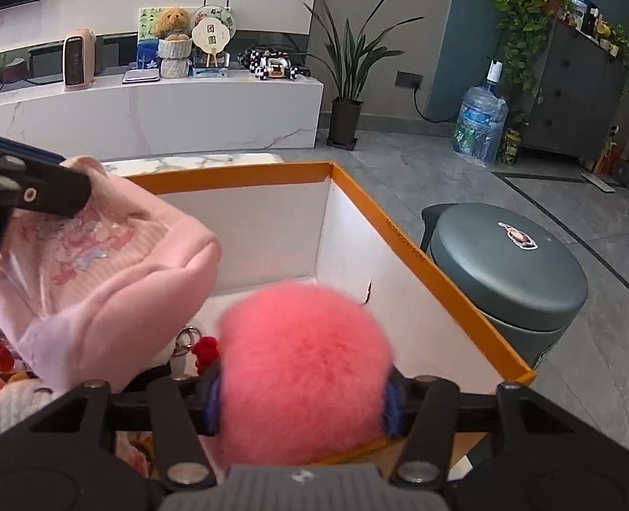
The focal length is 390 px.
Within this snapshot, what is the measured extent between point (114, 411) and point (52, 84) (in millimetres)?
1735

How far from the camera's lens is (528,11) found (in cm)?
165.7

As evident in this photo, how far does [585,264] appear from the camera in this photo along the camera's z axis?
4.374 ft

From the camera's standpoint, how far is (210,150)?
156.3 centimetres

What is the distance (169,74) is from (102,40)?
1.301 feet

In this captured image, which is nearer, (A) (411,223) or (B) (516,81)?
(A) (411,223)

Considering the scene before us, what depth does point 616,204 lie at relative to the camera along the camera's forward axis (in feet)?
6.832

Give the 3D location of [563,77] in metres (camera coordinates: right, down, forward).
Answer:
(1.549, -1.110, 1.885)

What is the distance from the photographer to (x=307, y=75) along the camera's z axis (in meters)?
1.617

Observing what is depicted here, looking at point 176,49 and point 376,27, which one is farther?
point 376,27

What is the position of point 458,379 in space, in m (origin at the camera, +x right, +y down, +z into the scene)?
(0.075, 0.063, 0.185)

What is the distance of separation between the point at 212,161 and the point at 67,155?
1181 mm

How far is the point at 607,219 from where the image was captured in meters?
1.821

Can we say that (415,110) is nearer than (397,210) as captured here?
No

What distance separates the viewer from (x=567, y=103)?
2.019 metres

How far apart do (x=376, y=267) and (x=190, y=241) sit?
13.7cm

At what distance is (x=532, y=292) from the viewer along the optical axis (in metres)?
0.419

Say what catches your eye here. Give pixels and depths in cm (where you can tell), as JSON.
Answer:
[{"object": "pink pompom", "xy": [305, 374]}, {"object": "pouch", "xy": [112, 269], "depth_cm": 13.4}, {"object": "box", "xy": [438, 278], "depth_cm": 19.7}]
